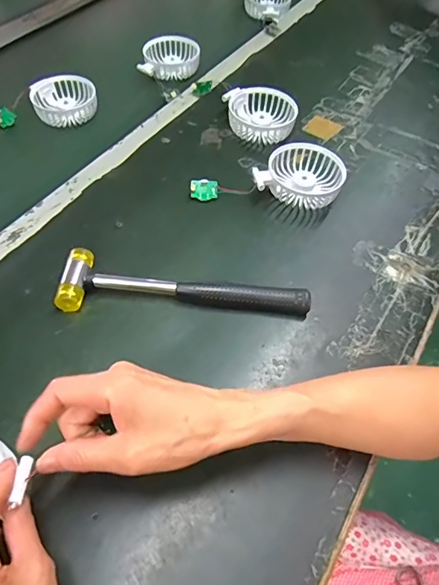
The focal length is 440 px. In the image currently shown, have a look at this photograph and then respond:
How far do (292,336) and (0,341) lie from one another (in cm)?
27.0

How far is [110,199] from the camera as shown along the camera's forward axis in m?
0.503

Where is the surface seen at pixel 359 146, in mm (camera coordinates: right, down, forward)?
(188, -195, 593)

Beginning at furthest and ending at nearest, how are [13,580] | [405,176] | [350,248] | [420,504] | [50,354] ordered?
[420,504], [405,176], [350,248], [50,354], [13,580]

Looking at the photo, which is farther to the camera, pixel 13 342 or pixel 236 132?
pixel 236 132

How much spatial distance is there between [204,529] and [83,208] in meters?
0.344

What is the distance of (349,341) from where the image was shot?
0.425m

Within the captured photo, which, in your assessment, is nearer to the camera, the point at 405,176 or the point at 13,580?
the point at 13,580

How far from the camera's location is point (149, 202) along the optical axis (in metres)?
0.509

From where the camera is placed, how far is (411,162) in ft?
1.916

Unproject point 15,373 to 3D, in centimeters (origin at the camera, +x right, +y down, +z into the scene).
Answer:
(-17.9, 7.1, 38.7)

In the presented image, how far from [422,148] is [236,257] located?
0.330m

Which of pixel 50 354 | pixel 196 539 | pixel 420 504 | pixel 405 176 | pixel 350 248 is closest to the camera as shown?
pixel 196 539

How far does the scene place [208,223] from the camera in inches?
19.51

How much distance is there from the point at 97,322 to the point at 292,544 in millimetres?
248

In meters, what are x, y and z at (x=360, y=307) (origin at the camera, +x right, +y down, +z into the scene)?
(0.143, 0.015, 0.447)

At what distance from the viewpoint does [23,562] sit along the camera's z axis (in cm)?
25.7

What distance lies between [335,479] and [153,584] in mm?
155

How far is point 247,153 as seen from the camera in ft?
1.892

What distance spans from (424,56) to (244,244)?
0.536 metres

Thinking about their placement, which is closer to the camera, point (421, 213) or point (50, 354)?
point (50, 354)

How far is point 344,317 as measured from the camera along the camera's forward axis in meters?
0.439

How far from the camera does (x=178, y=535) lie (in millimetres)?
322
